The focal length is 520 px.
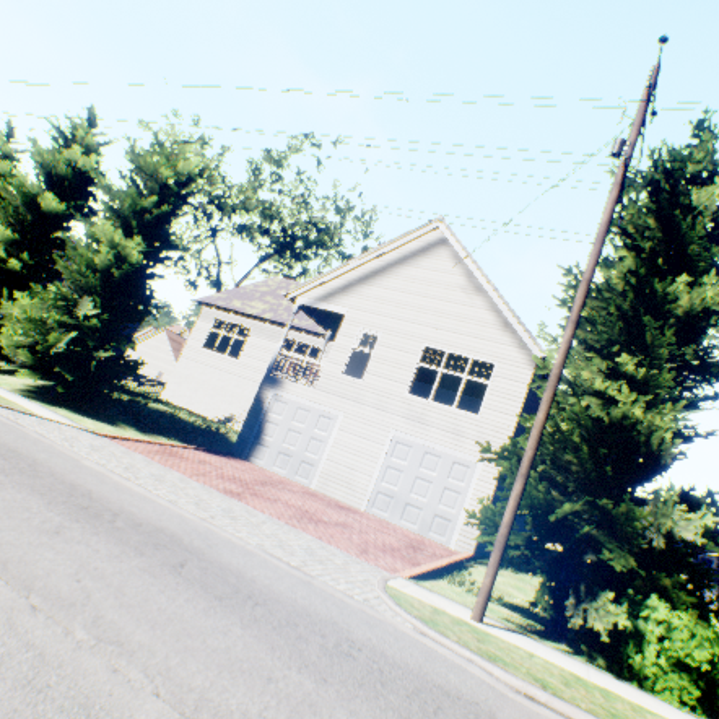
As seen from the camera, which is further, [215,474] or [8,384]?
[8,384]

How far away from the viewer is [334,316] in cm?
2181

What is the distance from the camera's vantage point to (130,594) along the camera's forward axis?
489 centimetres

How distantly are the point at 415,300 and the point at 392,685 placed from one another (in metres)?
15.9

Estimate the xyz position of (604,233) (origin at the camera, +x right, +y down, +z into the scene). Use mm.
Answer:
(4942, -2514, 10230)

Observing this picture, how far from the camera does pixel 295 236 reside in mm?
44303

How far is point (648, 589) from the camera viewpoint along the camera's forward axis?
9157 mm

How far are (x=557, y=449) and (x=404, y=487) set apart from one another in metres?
7.91

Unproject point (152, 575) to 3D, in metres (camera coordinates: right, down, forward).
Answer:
(-2.18, 2.30, 5.60)

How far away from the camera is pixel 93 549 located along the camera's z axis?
5.75 meters

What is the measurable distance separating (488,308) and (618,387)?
820 centimetres

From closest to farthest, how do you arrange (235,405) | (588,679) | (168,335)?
(588,679)
(235,405)
(168,335)

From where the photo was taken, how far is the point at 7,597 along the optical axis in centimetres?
402

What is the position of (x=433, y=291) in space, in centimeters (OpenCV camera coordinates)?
(287, -252, 1963)

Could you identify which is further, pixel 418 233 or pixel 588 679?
pixel 418 233

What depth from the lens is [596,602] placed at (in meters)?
8.76

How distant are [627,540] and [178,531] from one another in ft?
25.8

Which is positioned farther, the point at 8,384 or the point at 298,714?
the point at 8,384

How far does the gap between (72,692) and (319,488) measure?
15842 millimetres

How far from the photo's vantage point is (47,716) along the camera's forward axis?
113 inches

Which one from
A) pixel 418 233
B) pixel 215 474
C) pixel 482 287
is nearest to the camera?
pixel 215 474

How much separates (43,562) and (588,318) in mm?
10395

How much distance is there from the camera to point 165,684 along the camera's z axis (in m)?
3.58
